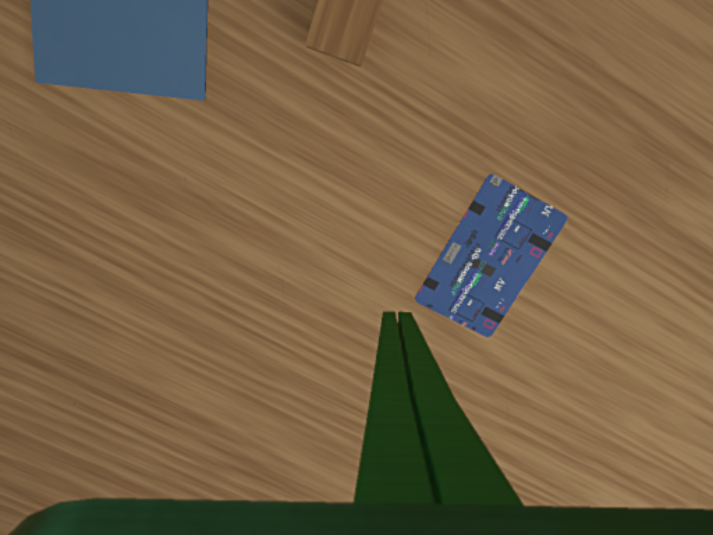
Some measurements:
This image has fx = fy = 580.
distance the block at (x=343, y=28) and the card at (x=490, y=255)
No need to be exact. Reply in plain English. 15 cm
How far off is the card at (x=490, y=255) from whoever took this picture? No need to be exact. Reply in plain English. I'd say 34 cm.
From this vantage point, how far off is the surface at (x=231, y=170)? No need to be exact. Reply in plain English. The surface at (x=231, y=170) sits about 32 cm away.
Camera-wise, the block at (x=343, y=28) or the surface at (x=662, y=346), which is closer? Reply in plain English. The block at (x=343, y=28) is closer.
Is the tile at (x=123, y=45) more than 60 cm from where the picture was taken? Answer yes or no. no
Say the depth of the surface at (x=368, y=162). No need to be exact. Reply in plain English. The depth is 32 cm.
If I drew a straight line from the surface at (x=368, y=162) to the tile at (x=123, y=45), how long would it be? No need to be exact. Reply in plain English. Close to 14 cm.
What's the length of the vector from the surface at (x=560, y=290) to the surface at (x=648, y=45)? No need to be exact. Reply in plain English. Around 14 cm, point to point.
